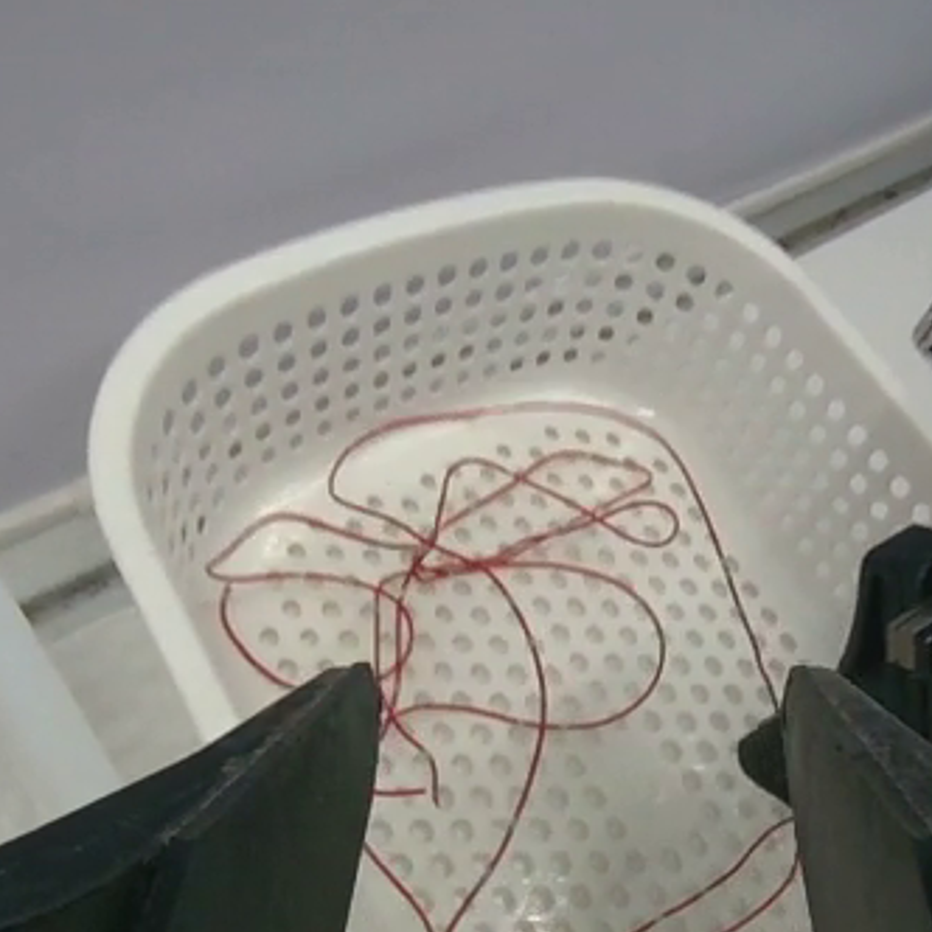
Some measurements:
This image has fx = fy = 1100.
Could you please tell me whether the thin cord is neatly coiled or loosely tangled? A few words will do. Loosely tangled
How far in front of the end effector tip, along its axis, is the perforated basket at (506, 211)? 22.4 centimetres.
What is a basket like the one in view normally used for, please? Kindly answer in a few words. Holding and storing items
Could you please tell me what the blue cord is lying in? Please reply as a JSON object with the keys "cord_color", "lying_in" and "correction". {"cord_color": "red", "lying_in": "a white basket with holes", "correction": "The cord is red, not blue."}
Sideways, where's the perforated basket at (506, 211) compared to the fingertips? Left 3.0 centimetres.
